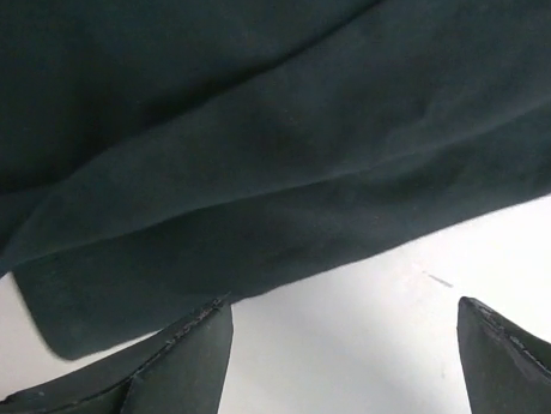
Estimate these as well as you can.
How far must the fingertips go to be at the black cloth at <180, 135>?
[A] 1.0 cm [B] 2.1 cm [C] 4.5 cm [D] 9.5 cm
[D]
